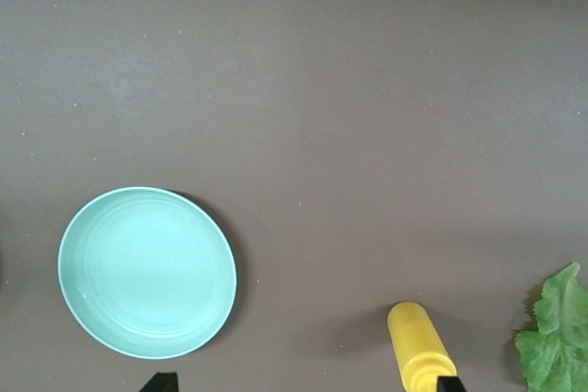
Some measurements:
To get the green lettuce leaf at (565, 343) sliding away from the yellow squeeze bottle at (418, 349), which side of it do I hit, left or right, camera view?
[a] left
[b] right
a
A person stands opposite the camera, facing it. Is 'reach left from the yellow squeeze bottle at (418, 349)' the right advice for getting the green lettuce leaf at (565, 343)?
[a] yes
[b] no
a
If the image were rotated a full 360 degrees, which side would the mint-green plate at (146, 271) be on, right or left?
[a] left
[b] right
a
